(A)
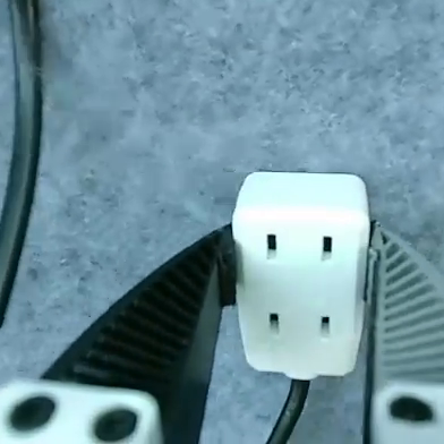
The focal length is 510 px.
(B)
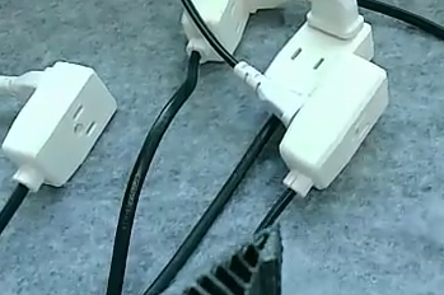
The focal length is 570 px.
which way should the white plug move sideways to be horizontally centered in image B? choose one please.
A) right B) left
A)
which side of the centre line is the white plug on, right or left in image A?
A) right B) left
A)
